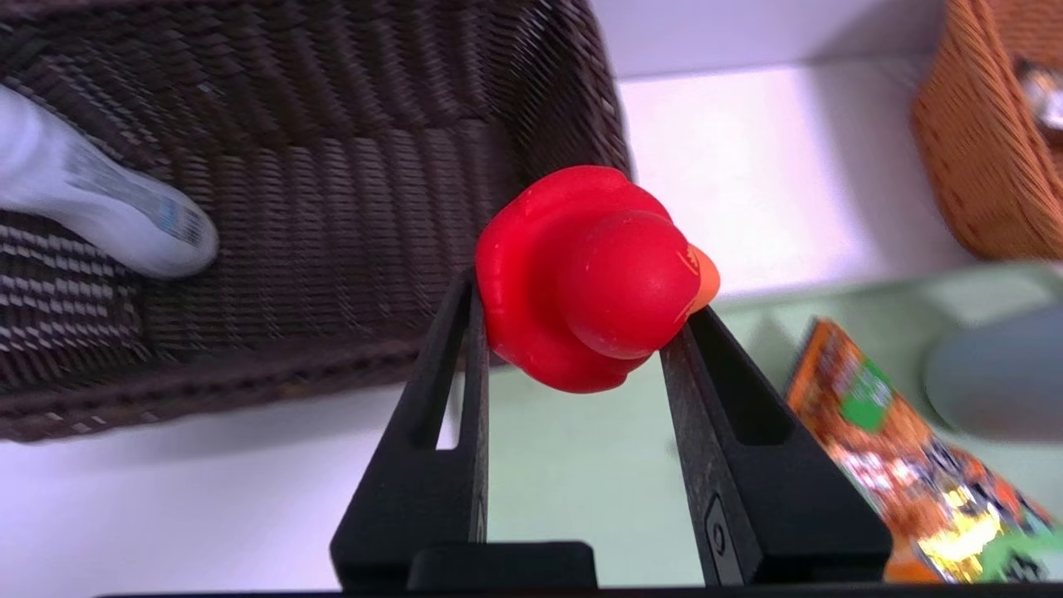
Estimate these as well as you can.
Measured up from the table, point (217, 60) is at 3.5 inches.
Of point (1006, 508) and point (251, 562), point (251, 562) is lower.
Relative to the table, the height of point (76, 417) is 3.9 inches.
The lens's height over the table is 12.3 inches.
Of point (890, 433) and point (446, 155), point (890, 433) is higher.
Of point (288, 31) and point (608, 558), point (288, 31) is higher.
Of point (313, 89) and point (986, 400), point (986, 400) is lower.
